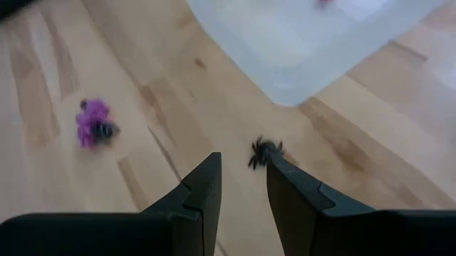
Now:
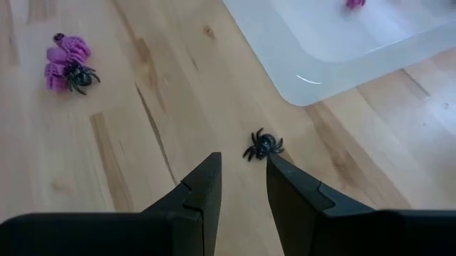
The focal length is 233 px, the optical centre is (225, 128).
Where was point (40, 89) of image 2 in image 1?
[78, 149]
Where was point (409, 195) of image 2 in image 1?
[425, 168]
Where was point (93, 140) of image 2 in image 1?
[122, 181]
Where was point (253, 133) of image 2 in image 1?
[253, 143]
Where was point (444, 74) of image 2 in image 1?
[442, 32]
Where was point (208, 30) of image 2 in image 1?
[198, 61]
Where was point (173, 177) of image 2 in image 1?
hidden
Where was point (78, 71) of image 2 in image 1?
[101, 127]
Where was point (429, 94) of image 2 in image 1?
[426, 58]
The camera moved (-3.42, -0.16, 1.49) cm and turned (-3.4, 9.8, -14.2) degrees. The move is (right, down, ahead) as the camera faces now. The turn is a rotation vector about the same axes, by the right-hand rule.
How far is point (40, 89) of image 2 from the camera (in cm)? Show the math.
Same point in image 1: (78, 149)
Lens distortion: small
Without the rotation = (78, 149) rotated by (3.4, -9.8, 14.2) degrees = (16, 90)
Shift in x = 16 - 40 = -24 px
Pixels from centre = 16 - 225 = -209 px
Depth = (focal length * move right - pixels from centre * move ahead) / shift = (233 * (-3.42) - (-209) * 1.49) / (-24) = (-796.86 - (-311.41)) / (-24) = -485.45 / (-24) = 20.2 cm
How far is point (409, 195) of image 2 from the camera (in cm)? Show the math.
Same point in image 1: (425, 168)
Lens distortion: small
Without the rotation = (425, 168) rotated by (3.4, -9.8, 14.2) degrees = (351, 188)
Shift in x = 351 - 409 = -58 px
Pixels from centre = 351 - 225 = 126 px
Depth = (focal length * move right - pixels from centre * move ahead) / shift = (233 * (-3.42) - 126 * 1.49) / (-58) = (-796.86 - 187.74) / (-58) = -984.6 / (-58) = 17.0 cm
